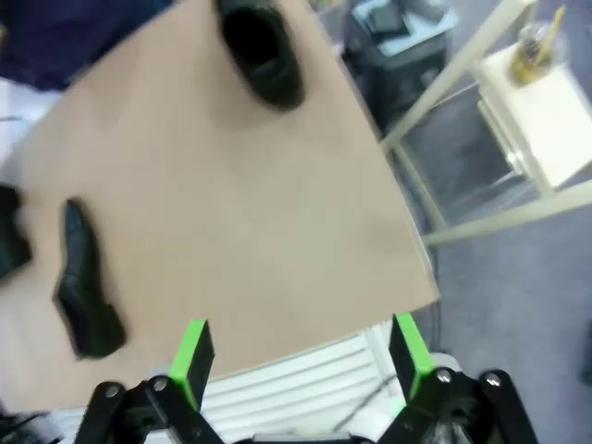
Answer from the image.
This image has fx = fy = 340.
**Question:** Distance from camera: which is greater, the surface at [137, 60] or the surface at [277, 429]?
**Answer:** Looks like the surface at [277, 429].

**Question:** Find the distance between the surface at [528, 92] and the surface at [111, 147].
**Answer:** Straight line: 81.1 cm.

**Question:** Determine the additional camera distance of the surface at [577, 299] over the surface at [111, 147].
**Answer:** Looks like 60.2 cm.

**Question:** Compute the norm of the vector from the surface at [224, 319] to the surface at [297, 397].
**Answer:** 24.8 cm or so.

